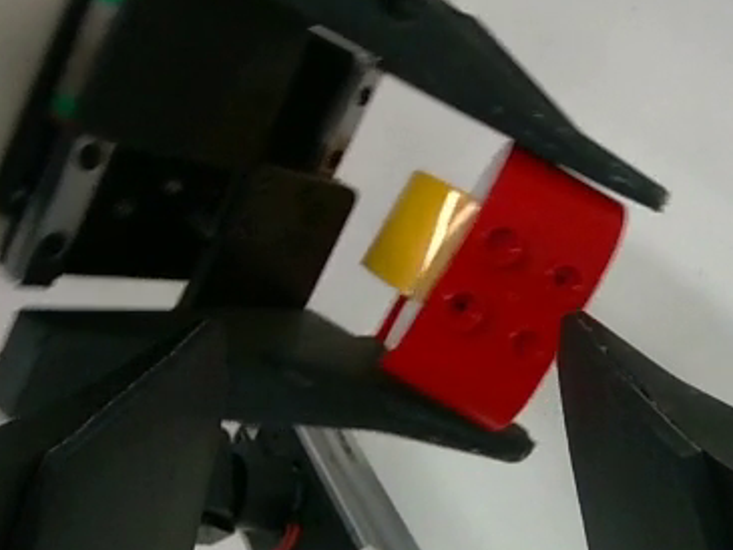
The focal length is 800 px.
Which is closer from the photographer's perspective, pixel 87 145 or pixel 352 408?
pixel 87 145

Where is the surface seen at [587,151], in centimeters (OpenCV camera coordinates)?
(4.9, -2.8, 17.3)

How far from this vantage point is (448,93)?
6.55 inches

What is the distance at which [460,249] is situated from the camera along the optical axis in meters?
0.17

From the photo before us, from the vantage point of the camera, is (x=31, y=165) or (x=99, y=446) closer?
(x=99, y=446)

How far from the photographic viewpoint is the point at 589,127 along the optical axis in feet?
1.79

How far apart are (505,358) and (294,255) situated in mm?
71

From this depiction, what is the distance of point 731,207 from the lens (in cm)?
45.1

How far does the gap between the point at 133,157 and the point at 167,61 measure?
30 millimetres

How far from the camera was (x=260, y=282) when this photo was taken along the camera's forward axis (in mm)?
215

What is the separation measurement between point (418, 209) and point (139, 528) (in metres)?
0.12

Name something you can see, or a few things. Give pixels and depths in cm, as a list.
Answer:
- red brick (509, 284): 17.2 cm

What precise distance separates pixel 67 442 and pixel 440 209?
0.14 metres

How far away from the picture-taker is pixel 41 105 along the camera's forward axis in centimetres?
15.7

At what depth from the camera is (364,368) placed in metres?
0.20

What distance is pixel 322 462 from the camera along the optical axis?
0.67 meters

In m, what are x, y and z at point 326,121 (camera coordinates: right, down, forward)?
(-0.011, -0.042, 0.216)
